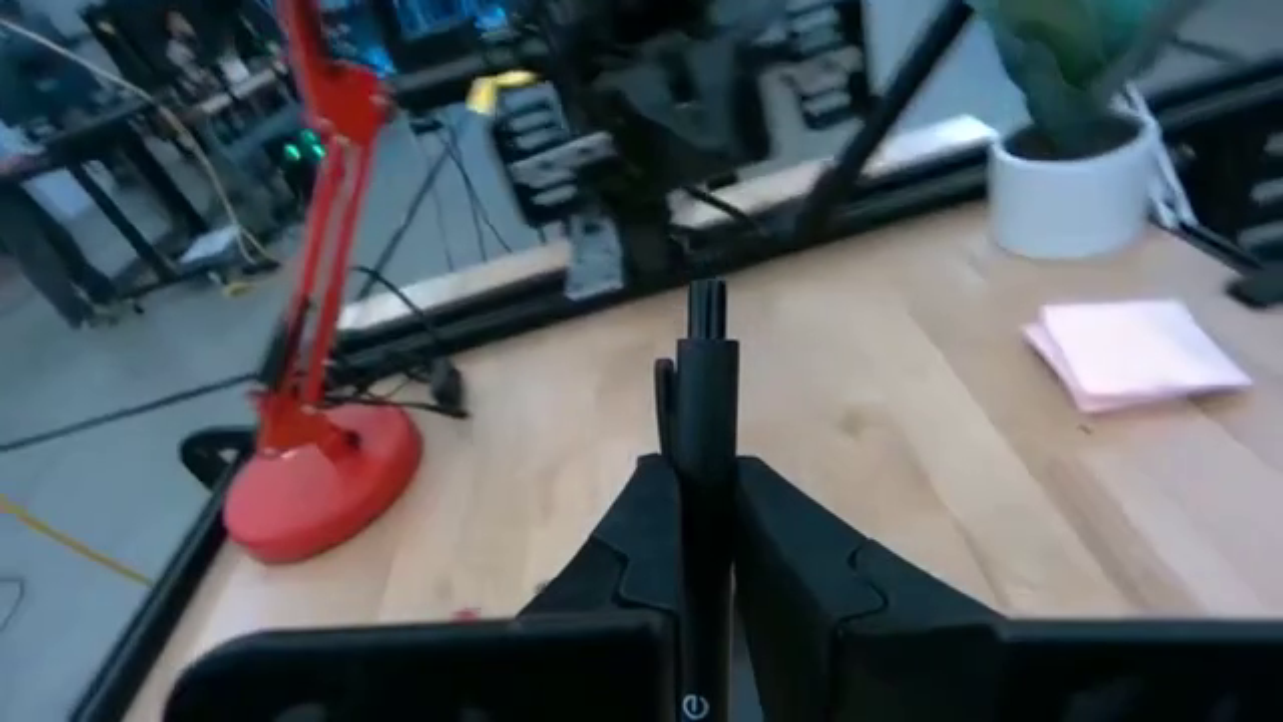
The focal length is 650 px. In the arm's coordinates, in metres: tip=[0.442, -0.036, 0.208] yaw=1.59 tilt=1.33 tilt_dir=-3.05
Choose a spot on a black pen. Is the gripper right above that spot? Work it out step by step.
Black pen: at (700, 430)
Where the gripper would land: (707, 482)
Offset right in the image ≈ 0.002 m
Offset up in the image ≈ -0.003 m
Image right, in the arm's axes = (cos(yaw), sin(yaw)) = (cos(1.59), sin(1.59)) = (-0.019, 1.000)
Image up, in the arm's axes = (-sin(yaw), cos(yaw)) = (-1.000, -0.019)
Move = offset right · image right + offset up · image up = 0.002 · (-0.019, 1.000) + (-0.003) · (-1.000, -0.019) = (0.003, 0.002) m
Goal = tip + move = (0.442, -0.036) + (0.003, 0.002) = (0.445, -0.034) m
Length of the move = √(0.003² + 0.002²) = 0.004 m
Lined up (within 0.02 m)? 0.004 < 0.02, so yes
